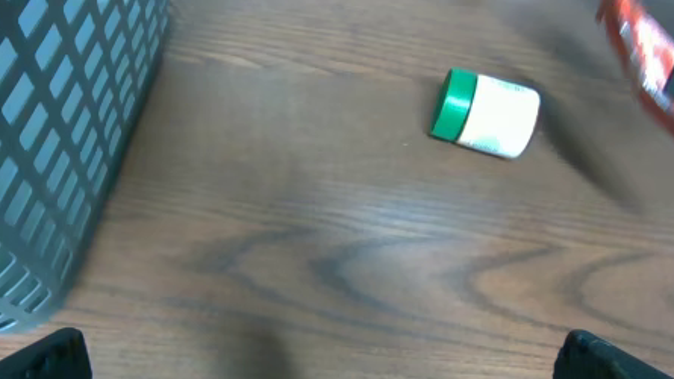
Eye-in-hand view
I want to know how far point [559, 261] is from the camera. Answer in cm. 43.9 centimeters
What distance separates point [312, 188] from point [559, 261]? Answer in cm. 22.7 centimeters
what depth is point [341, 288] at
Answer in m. 0.403 meters
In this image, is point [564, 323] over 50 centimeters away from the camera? No
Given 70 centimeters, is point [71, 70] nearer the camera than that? Yes
